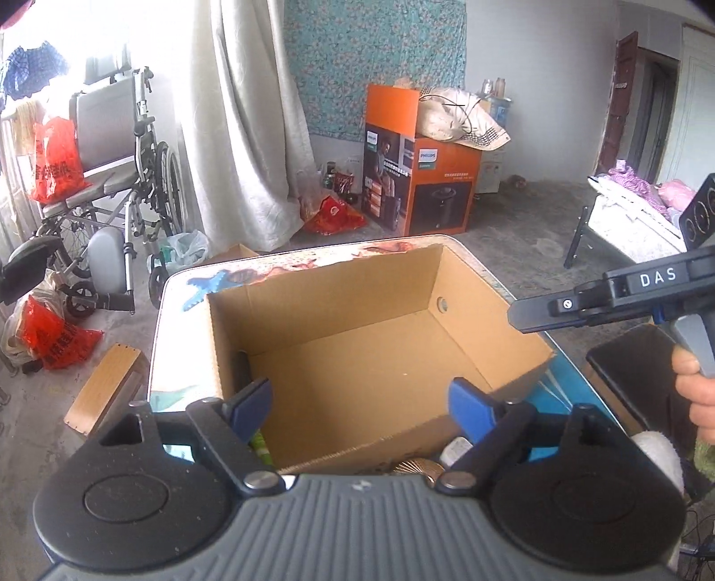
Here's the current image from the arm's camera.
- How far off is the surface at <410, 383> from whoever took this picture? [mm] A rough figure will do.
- around 406 mm
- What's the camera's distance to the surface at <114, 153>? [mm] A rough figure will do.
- around 1156 mm
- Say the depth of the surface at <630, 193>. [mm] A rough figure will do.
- around 1068 mm
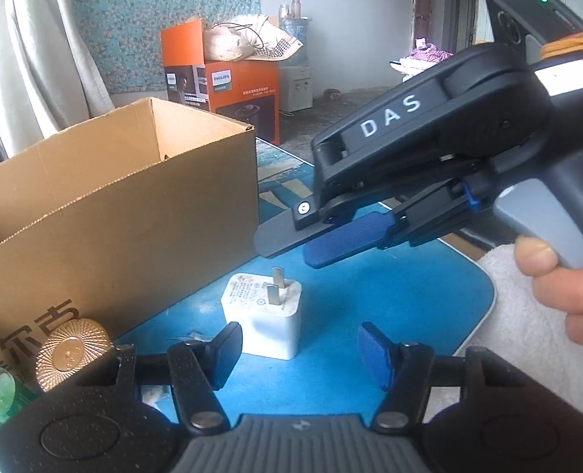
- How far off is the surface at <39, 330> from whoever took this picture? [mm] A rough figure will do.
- around 151 mm
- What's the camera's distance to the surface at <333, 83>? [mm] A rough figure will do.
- around 2620 mm
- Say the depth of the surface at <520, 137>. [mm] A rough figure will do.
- around 87 mm
